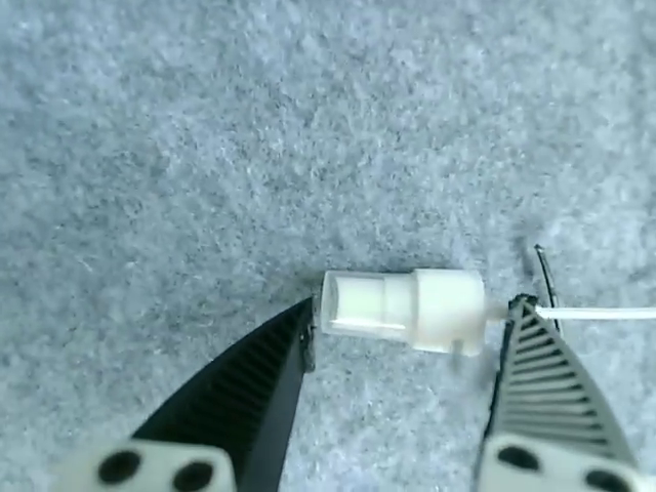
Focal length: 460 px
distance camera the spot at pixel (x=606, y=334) 14.1 cm
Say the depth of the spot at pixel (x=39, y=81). 11.7 cm
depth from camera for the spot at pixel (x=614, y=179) 12.5 cm
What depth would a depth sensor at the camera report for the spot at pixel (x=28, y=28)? 11.3 cm
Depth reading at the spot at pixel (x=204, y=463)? 7.5 cm
